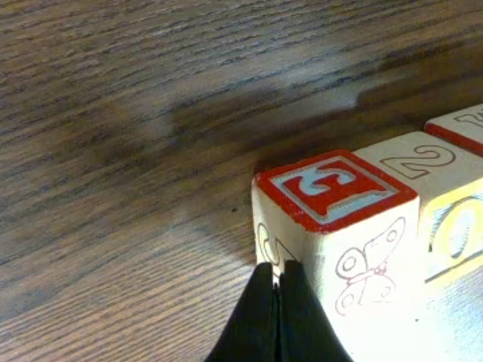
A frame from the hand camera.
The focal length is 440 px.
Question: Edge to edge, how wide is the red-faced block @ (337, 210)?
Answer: roughly 4.0 cm

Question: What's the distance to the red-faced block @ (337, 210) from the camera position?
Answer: roughly 9.4 cm

